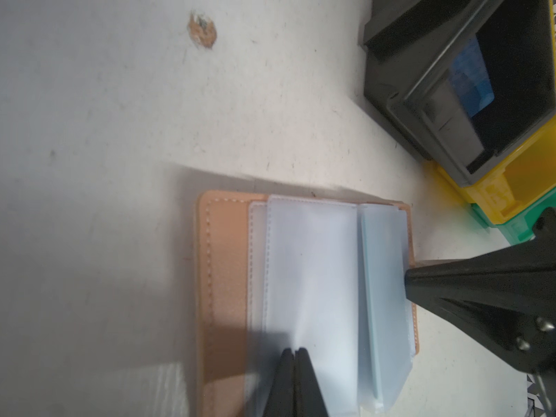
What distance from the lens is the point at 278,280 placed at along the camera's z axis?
0.092 m

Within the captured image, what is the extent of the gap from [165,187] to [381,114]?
5.96 inches

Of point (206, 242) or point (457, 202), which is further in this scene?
point (457, 202)

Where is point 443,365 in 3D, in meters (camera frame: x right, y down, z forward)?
(0.149, 0.132, 0.199)

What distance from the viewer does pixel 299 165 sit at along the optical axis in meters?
0.114

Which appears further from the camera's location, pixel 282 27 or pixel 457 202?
pixel 457 202

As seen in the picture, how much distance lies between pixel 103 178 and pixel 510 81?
270mm

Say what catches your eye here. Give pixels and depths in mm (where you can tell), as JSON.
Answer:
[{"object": "blue card", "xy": [470, 83], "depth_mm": 152}, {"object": "uppermost clear sleeve", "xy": [312, 271]}]

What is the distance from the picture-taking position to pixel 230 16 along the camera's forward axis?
0.099 metres

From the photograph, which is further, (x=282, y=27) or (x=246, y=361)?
(x=282, y=27)

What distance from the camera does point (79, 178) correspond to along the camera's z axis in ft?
0.211

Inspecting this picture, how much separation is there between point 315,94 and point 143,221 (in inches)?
3.98

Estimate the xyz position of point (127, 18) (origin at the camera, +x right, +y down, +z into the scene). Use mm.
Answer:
(-46, -55, 76)

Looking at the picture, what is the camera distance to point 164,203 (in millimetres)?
76

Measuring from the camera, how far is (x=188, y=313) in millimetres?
77

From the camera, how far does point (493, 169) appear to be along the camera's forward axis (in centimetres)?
17.5

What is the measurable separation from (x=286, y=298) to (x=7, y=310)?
7.9 centimetres

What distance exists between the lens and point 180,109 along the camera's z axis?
83 mm
